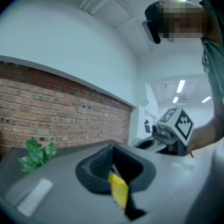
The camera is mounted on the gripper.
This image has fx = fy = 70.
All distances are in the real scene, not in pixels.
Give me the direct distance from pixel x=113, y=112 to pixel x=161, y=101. About 235.2 inches
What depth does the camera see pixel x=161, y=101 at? About 197.8 inches
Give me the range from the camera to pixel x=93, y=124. About 31.0 inches
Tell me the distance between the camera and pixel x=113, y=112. About 41.7 inches
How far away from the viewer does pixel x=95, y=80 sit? About 25.5 inches
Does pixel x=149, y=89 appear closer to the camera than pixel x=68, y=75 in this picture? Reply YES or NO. NO
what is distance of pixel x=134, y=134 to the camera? About 55.3 inches
